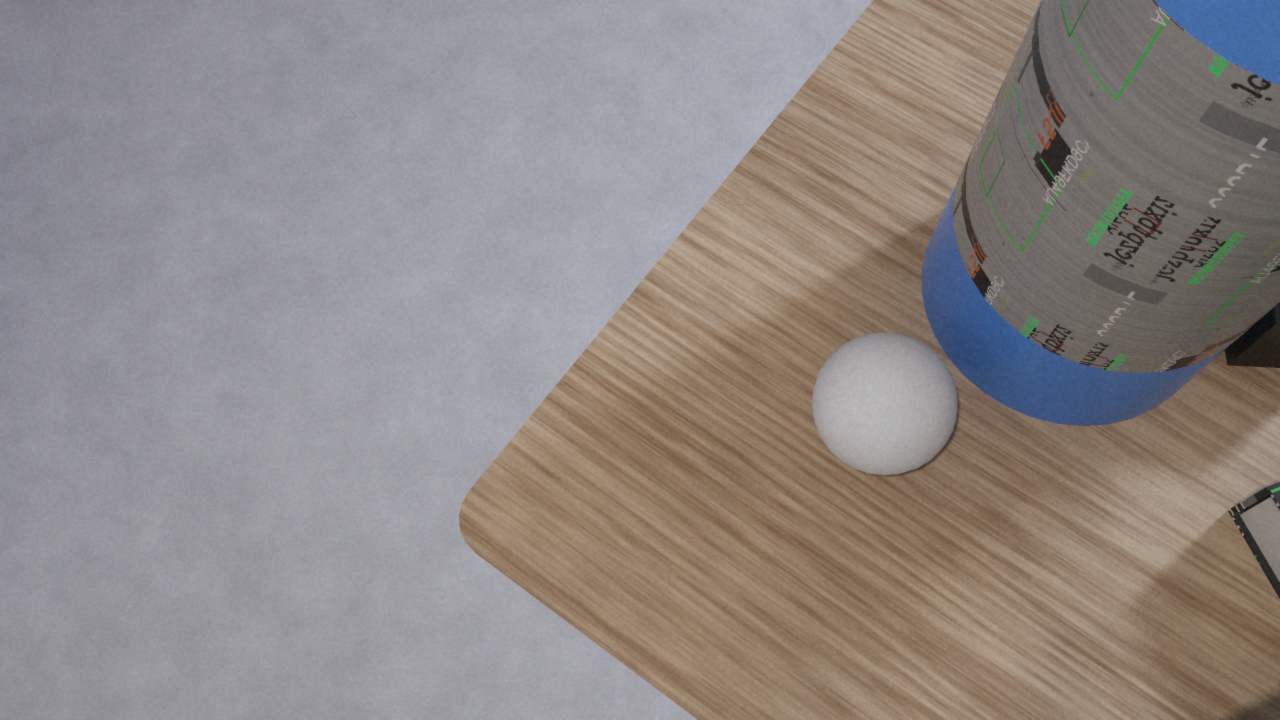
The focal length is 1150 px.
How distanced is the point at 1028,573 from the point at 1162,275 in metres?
0.102

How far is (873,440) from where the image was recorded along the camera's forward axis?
0.304 meters

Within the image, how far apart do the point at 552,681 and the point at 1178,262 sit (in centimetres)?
99.7

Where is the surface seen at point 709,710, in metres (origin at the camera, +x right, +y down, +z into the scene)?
(0.019, 0.094, 0.306)

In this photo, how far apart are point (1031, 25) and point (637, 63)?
1.252 meters

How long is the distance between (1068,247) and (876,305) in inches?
3.60

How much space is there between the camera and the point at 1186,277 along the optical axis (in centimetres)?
25.6

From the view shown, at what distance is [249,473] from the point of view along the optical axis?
125.1cm

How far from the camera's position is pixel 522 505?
0.329 meters

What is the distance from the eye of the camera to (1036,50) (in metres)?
0.254

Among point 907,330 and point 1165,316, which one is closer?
point 1165,316

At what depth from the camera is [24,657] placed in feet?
3.844

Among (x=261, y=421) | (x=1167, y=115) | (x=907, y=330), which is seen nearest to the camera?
(x=1167, y=115)

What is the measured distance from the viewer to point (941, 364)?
0.311 meters

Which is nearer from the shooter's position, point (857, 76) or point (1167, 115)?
point (1167, 115)

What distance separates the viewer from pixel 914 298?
0.356 m

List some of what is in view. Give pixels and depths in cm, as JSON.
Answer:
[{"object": "ball", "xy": [884, 403], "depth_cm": 30.1}]

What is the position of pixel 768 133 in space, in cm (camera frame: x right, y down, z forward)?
(4.3, -7.5, 38.1)
